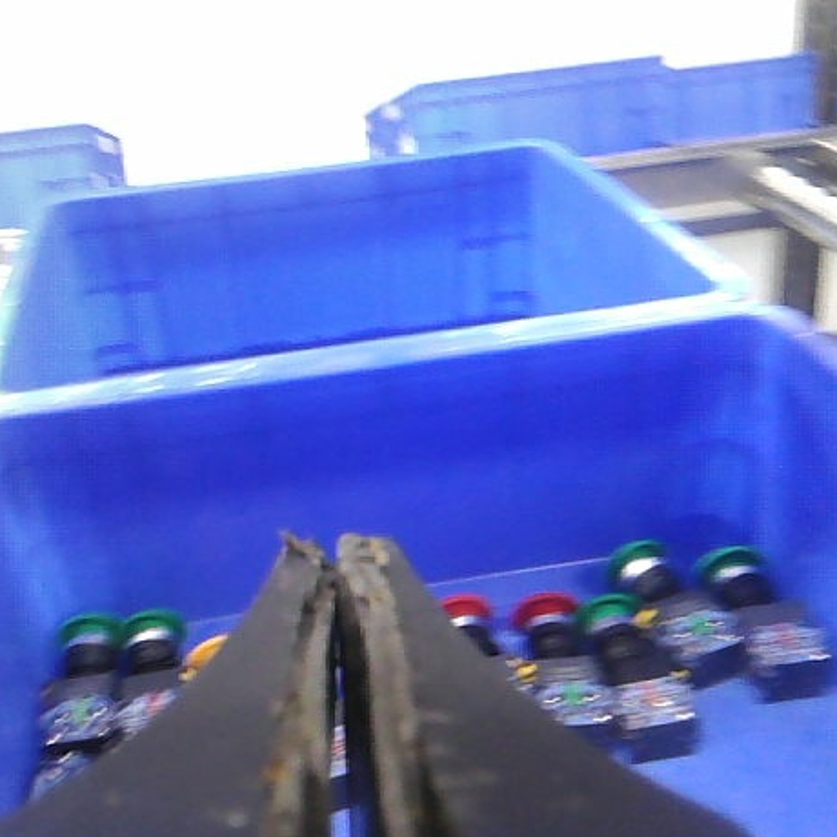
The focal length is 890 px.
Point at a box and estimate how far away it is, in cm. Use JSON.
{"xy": [135, 281], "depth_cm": 74.6}
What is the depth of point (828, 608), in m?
0.447
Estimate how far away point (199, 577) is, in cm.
50.1
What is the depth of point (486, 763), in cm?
6.9
